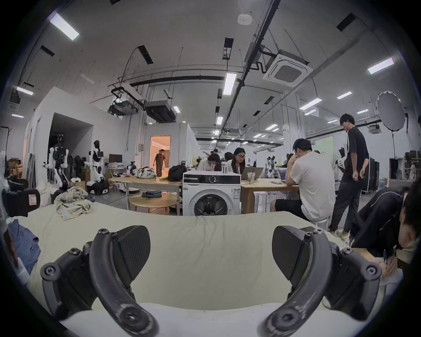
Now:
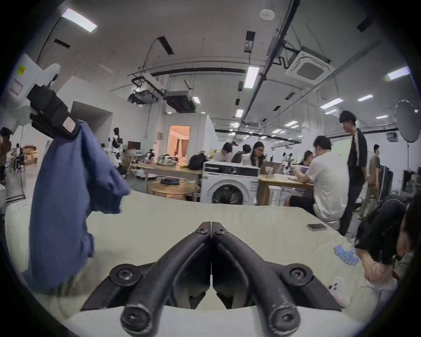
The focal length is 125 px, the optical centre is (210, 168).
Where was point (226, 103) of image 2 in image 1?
[206, 111]
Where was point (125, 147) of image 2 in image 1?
[107, 160]
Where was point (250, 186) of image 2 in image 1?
[232, 194]
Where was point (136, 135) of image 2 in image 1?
[117, 147]
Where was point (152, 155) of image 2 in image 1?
[134, 167]
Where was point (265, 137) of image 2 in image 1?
[246, 143]
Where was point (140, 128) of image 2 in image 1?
[121, 140]
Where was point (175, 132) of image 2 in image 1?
[156, 142]
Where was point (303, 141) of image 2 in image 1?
[284, 144]
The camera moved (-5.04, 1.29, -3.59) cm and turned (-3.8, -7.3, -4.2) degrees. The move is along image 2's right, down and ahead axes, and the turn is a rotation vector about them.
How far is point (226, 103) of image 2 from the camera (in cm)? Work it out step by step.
Same point in image 1: (206, 111)
Lens distortion: too large to triangulate
Depth ≈ 761.4 cm
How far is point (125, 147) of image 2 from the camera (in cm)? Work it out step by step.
Same point in image 1: (107, 160)
Lens distortion: too large to triangulate
Depth ≈ 455.5 cm
